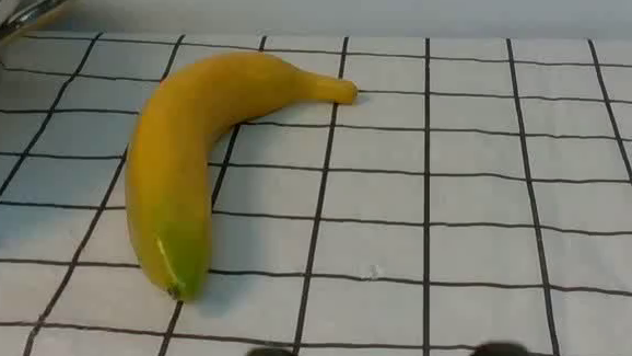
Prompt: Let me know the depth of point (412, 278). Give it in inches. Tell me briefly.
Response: Point (412, 278) has a depth from the camera of 15.9 inches.

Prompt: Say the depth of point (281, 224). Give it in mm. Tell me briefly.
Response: From the lens, point (281, 224) is about 438 millimeters away.

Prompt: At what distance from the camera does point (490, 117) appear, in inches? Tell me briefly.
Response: The distance from the camera to point (490, 117) is 20.4 inches.

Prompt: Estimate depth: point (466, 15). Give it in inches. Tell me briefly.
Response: The camera sees point (466, 15) at a depth of 23.4 inches.

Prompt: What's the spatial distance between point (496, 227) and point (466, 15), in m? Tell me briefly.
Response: As the crow flies, point (496, 227) to point (466, 15) is 0.198 meters.

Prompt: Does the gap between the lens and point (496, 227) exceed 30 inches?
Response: No.

